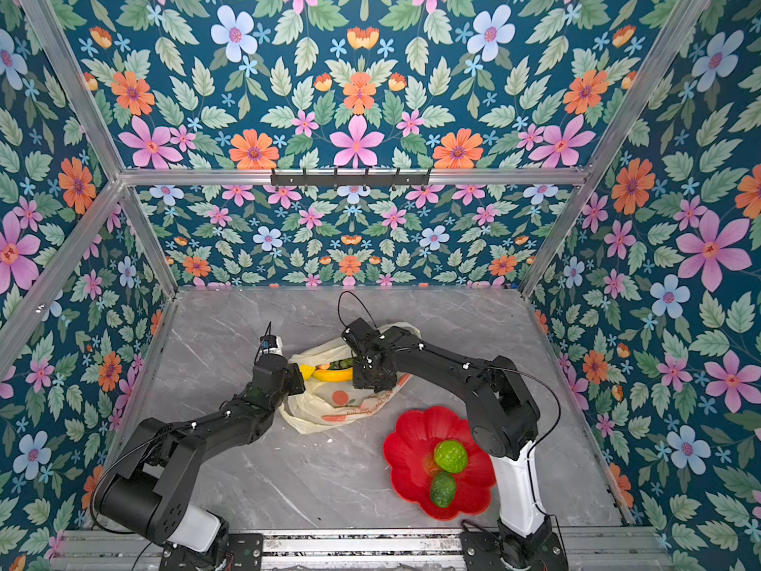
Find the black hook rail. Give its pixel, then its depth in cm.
(399, 178), 93.3 cm
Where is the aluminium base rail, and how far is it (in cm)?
(413, 557), 75.4 cm
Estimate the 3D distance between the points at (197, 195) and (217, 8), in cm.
42.0
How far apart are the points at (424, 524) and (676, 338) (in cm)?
63.1
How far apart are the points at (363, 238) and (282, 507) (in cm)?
75.4
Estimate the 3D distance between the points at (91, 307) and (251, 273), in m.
0.474
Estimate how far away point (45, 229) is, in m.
0.744
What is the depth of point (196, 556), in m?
0.684
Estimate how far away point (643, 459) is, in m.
0.819
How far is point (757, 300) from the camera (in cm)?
59.7
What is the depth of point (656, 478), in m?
0.787
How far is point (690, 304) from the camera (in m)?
0.716
